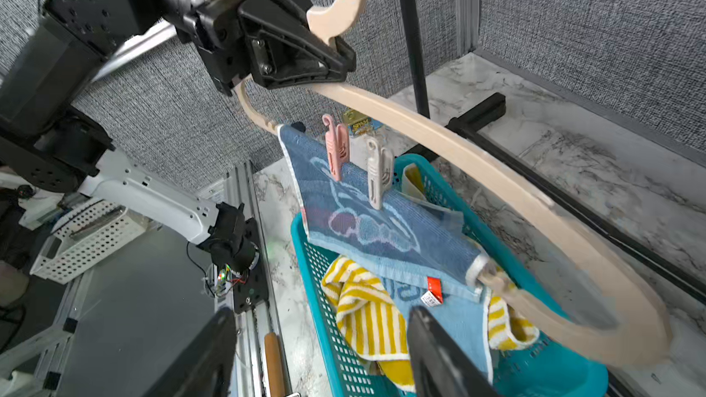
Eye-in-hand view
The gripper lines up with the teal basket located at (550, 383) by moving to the right.
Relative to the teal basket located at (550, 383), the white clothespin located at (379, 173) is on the left in the image.
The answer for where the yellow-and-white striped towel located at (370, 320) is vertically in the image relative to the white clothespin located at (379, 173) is down.
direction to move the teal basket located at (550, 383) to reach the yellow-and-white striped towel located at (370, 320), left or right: left
